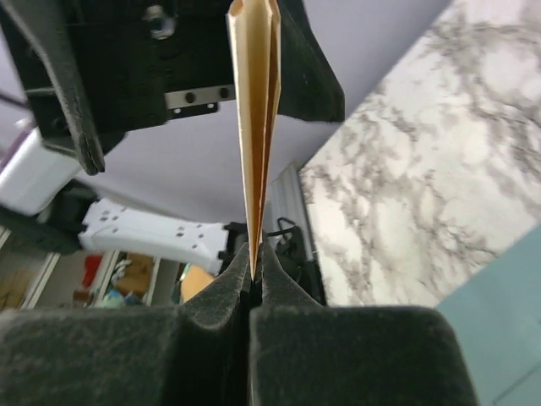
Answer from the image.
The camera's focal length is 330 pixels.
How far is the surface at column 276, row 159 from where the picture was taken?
Around 76.0 cm
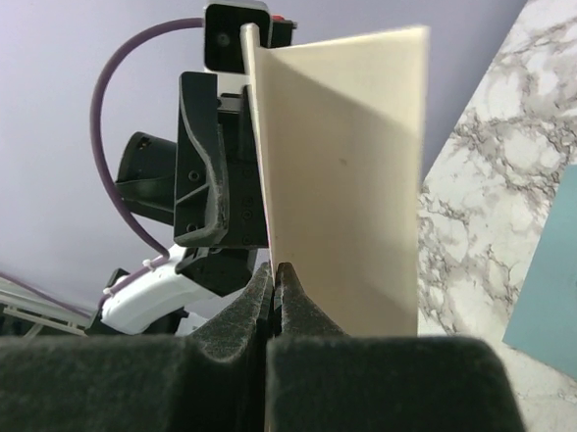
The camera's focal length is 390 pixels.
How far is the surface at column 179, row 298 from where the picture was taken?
Around 43.0 cm
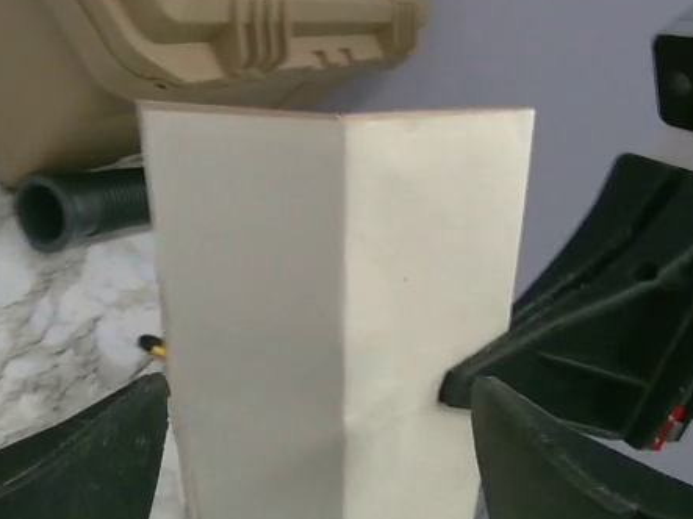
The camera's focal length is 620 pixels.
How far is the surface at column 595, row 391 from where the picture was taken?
Around 23.0 cm
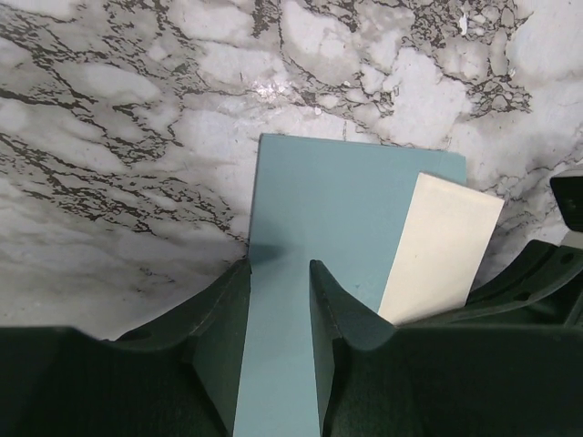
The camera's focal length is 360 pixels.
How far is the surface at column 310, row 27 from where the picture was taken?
Around 13.2 cm
